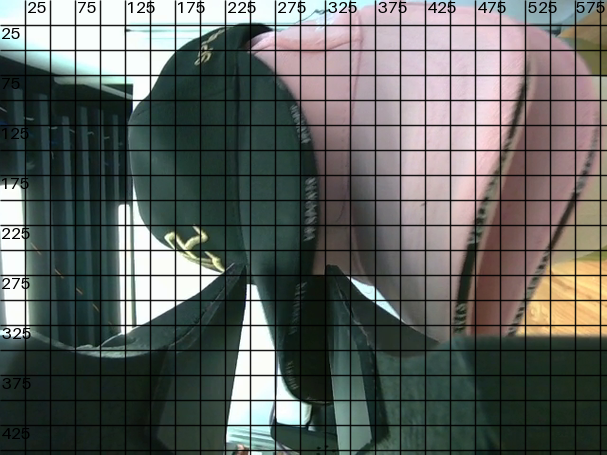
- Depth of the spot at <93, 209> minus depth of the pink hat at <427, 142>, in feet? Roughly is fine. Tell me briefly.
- Something like 8 ft.
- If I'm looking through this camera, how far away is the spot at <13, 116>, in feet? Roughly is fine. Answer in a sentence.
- It's roughly 6 ft from the lens.
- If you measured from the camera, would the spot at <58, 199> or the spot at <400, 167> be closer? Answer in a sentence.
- The spot at <400, 167> is nearer the lens.
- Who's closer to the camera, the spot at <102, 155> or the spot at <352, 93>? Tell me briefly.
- Going with the spot at <352, 93>.
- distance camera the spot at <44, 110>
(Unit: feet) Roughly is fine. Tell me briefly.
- Estimated at 7 ft.
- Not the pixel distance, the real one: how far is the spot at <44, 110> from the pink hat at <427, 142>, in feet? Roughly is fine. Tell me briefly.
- Somewhere around 8 ft.
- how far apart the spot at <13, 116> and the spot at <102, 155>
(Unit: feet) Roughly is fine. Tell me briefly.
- 2 ft or so.
